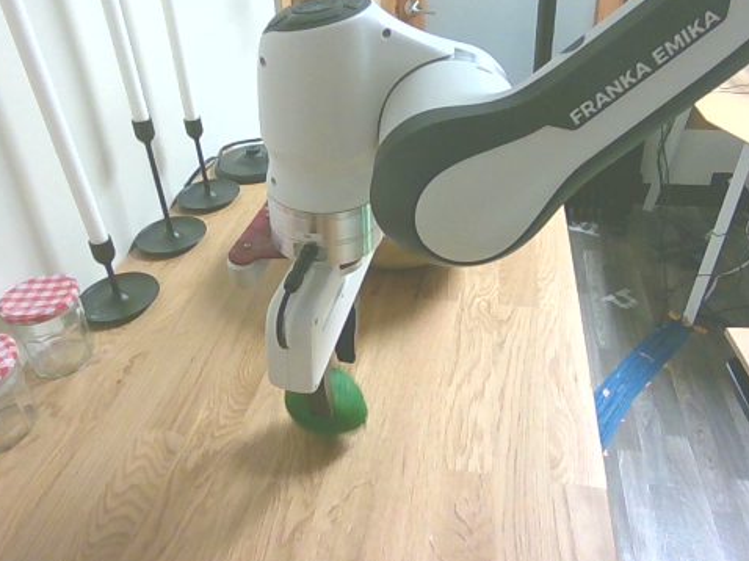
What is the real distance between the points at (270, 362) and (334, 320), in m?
0.061
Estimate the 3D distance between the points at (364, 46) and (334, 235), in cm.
13.3
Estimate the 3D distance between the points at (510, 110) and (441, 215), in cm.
6.3
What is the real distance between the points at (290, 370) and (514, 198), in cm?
20.7
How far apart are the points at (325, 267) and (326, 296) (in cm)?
2.5
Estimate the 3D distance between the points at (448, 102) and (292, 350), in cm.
20.0
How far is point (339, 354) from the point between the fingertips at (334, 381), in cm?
2.7
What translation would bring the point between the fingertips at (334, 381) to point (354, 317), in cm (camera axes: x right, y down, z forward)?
1.9, -6.1, -0.7
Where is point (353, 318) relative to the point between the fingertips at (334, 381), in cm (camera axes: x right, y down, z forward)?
1.8, -6.1, -1.2
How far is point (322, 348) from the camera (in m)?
0.444
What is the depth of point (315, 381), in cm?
43.9
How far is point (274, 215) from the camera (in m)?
0.448
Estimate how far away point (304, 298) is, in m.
0.423
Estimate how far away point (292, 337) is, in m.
0.419
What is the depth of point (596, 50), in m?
0.299
